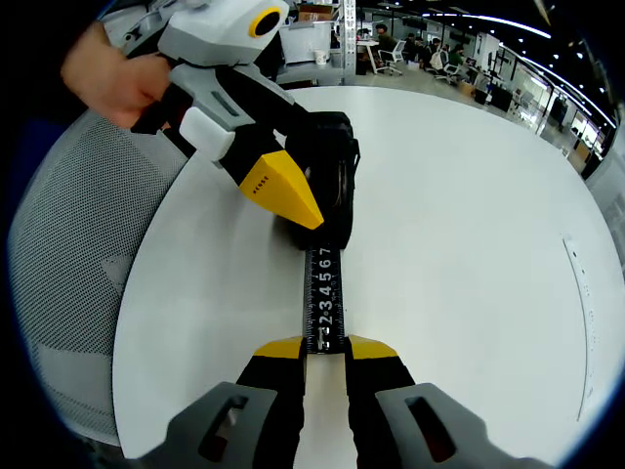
Input: Of the point at [337, 287] and the point at [261, 244], which has the smaller depth?
Output: The point at [337, 287]
Input: Depth check: which is nearer the camera, the point at [216, 106] or the point at [202, 190]?
Output: The point at [216, 106]
Input: Checking: how far is the point at [385, 316] from my camera right now? No need to be exact. Spell it out.
Output: Thirteen centimetres
Input: So how far away from us is the point at [154, 208] in this picture? No need to be exact. Spell it out.
Output: Twenty-three centimetres
Input: How far off is the point at [350, 353] from whoever took this picture? No need to be exact. Spell it out.
Output: Nine centimetres
Input: Using depth, how far is the point at [202, 190] from the point at [216, 106]? No need to be exact. Spell it out.
Output: Sixteen centimetres
